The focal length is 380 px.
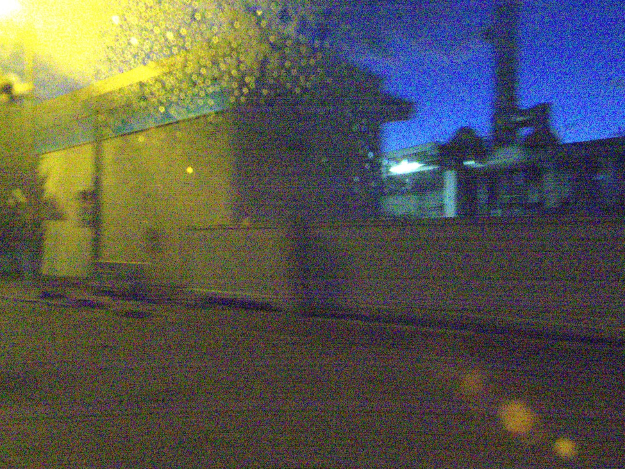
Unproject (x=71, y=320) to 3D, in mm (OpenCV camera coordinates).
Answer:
(-4915, 1679, 7580)

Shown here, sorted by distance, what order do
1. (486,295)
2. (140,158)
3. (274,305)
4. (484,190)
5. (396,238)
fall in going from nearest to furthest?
1. (486,295)
2. (396,238)
3. (274,305)
4. (140,158)
5. (484,190)

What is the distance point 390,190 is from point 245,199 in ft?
90.5

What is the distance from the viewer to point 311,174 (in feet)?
44.2

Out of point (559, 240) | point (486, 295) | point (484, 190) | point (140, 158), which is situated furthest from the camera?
point (484, 190)

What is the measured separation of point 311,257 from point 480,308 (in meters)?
3.60

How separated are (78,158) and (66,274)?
507cm

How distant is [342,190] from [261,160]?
3.74 metres

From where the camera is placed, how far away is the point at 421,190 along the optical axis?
3627 cm

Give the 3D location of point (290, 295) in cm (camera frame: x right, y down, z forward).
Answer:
(-51, 134, 882)

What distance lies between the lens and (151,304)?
967 cm

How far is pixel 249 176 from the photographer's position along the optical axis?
11.8 meters

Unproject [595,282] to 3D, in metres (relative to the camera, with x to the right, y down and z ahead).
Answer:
(4.52, 0.74, 6.34)

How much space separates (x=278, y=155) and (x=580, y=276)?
872 cm

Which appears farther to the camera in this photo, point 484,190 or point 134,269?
point 484,190

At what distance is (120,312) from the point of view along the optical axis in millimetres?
8539

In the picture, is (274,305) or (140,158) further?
(140,158)

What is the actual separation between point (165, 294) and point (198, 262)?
1.87 meters

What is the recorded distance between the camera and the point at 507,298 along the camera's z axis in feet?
22.7

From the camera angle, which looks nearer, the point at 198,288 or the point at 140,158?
the point at 198,288

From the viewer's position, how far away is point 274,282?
9.31 m

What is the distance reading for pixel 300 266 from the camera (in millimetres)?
8945

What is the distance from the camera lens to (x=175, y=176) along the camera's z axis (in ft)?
45.3
